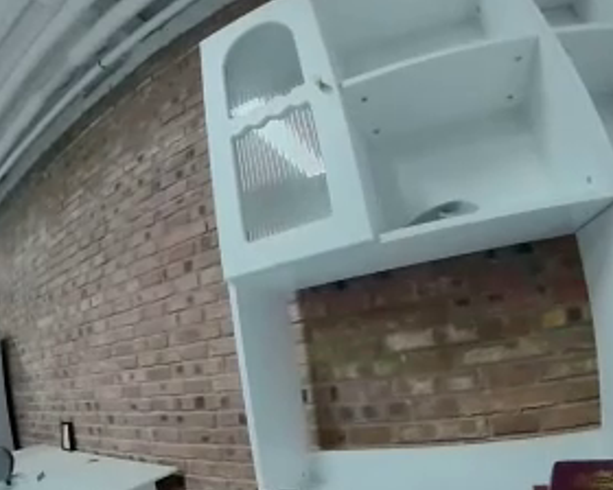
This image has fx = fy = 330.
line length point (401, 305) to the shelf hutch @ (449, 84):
49 centimetres
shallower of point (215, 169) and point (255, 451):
point (255, 451)
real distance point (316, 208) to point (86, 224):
131 centimetres
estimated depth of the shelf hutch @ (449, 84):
64 centimetres
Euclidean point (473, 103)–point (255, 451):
86 centimetres
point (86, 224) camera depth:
138 centimetres
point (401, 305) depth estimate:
79 centimetres
